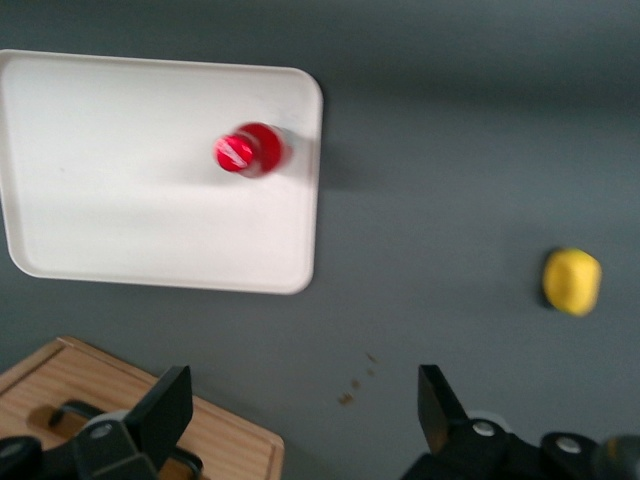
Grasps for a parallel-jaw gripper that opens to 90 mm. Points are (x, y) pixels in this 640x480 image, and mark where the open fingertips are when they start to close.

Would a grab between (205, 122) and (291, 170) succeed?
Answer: Yes

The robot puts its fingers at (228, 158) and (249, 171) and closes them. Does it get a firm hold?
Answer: No

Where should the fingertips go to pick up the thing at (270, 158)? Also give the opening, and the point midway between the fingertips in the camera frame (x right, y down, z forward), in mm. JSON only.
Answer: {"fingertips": [[247, 118], [258, 186]], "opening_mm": 55, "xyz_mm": [-58, -70, 311]}

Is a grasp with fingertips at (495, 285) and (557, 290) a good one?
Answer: No

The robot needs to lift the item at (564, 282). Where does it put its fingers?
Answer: [[555, 311], [578, 244]]

